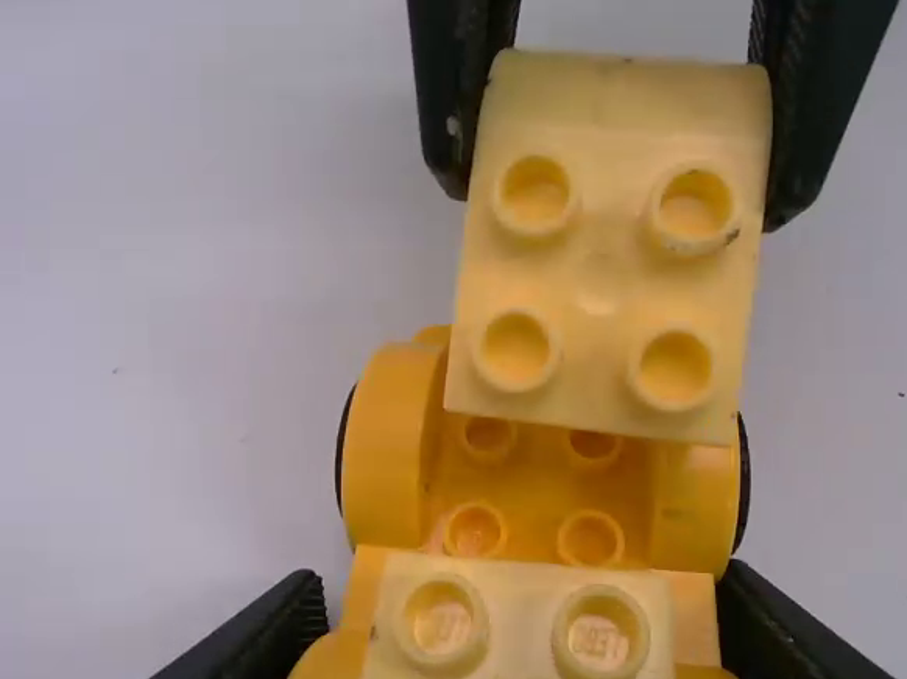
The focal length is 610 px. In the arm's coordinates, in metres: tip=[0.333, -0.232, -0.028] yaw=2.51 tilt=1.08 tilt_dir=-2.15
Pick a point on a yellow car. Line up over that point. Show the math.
Yellow car: pixel (382, 458)
Going straight down, the gripper lands at: (515, 600)
Gap right in the picture: about -0.015 m
Gap up in the picture: about 0.011 m
Picture right, in the arm's axes = (cos(yaw), sin(yaw)) = (cos(2.51), sin(2.51)) = (-0.807, 0.590)
Picture up, in the arm's axes = (-sin(yaw), cos(yaw)) = (-0.590, -0.807)
Move = gap right * picture right + gap up * picture up = -0.015 * (-0.807, 0.590) + 0.011 * (-0.590, -0.807) = (0.006, -0.018) m
Target = tip + move = (0.333, -0.232) + (0.006, -0.018) = (0.339, -0.250) m
Length of the move = sqrt(0.006^2 + (-0.018)^2) = 0.019 m
Already lined up (within 0.02 m)? 0.019 < 0.02, so yes
